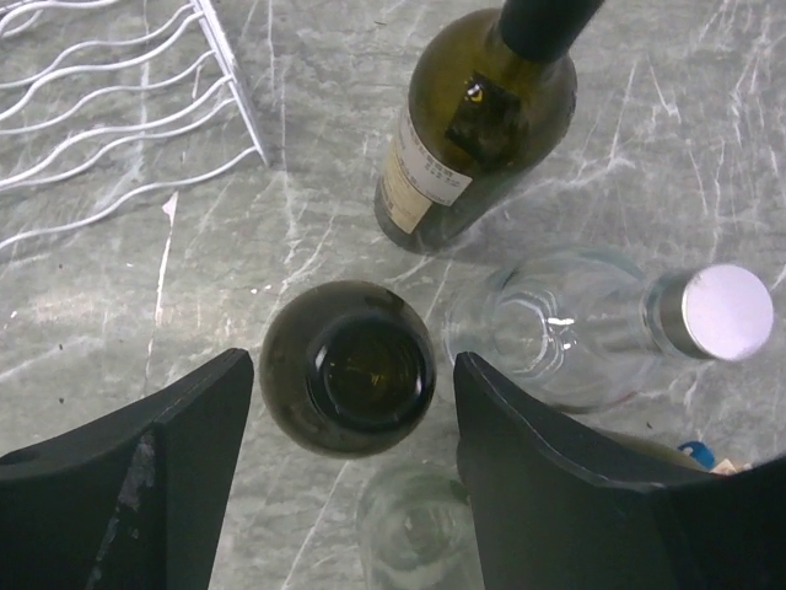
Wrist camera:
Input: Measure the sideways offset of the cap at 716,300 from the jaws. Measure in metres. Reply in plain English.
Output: For the fingers to line up with the cap at 716,300, the hand should shift 0.120 m to the right.
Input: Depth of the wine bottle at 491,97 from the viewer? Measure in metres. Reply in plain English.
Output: The distance between the lens and the wine bottle at 491,97 is 0.210 m.
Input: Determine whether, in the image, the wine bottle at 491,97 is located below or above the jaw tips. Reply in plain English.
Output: In the image, the wine bottle at 491,97 is above the jaw tips.
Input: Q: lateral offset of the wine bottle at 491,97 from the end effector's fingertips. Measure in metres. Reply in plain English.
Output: The sideways correction needed to align the end effector with the wine bottle at 491,97 is 0.054 m to the right.
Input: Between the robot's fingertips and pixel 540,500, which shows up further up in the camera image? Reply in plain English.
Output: In the camera image, the robot's fingertips appear further up.
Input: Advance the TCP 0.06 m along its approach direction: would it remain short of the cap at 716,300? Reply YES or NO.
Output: NO
